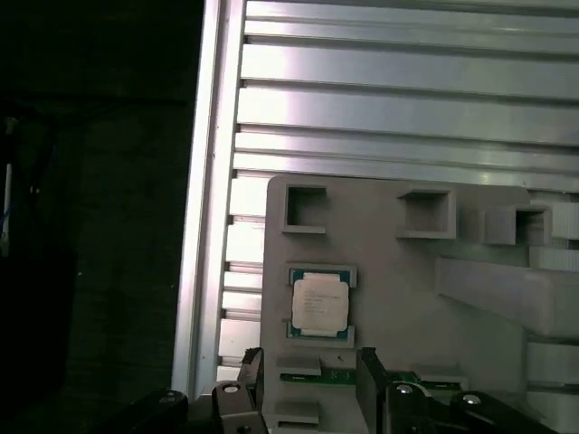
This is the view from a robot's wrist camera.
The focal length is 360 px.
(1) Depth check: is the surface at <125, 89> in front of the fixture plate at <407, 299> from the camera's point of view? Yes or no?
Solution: no
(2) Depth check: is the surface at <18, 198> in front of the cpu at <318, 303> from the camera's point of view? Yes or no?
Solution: no
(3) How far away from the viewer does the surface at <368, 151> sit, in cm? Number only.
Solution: 30.7
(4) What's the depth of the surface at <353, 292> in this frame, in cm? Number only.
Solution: 29.5
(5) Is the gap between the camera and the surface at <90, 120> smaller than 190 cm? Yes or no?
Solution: yes
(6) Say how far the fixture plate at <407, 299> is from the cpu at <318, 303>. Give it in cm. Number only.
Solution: 7.5
